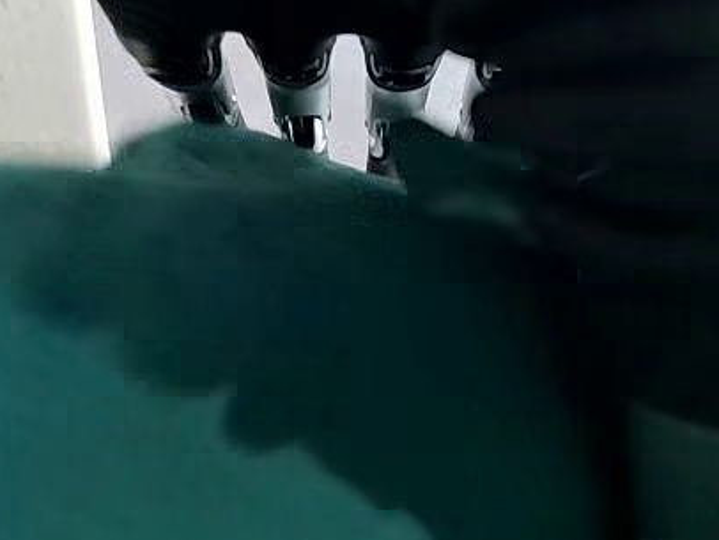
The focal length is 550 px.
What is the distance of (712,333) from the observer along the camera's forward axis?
6.2cm

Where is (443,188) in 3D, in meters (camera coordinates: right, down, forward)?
(0.014, -0.013, 0.091)

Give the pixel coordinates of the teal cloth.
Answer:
(48, 415)

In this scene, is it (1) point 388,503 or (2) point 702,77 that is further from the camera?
(1) point 388,503

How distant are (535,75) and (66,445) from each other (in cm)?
8.2

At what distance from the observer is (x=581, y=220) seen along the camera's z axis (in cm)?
6.6

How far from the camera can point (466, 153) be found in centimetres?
9.0

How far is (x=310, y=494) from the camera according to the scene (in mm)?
80

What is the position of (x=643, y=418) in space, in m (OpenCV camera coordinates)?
(0.038, 0.020, 0.073)

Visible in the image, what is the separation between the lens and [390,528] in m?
0.078

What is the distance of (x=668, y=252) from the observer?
0.197 ft

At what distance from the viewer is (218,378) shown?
85mm

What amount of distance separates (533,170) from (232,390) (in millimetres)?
54

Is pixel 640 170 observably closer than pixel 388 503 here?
Yes

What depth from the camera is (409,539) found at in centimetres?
7.8

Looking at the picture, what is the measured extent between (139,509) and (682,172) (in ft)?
0.272

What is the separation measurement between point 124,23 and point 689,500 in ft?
0.385
